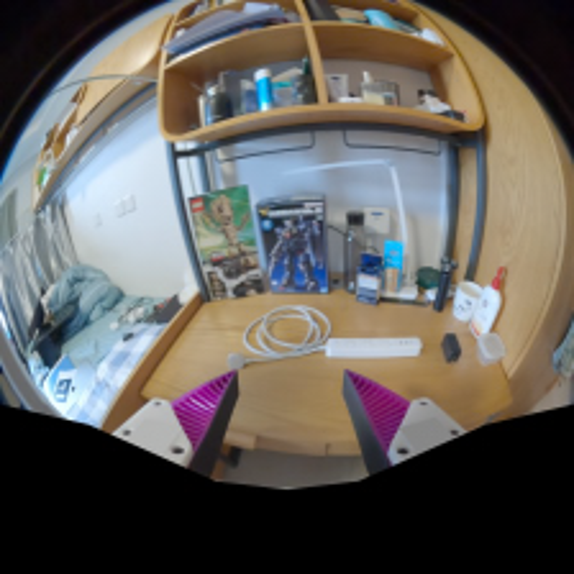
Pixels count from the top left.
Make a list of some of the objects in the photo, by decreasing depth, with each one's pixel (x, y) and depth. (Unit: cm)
- blue robot model box: [293, 234]; 61.9 cm
- blue small box: [370, 270]; 58.8 cm
- blue small box: [393, 249]; 57.1 cm
- black cylindrical bottle: [447, 265]; 48.2 cm
- white power strip: [336, 347]; 47.9 cm
- white cup: [467, 295]; 45.6 cm
- black small box: [449, 342]; 40.7 cm

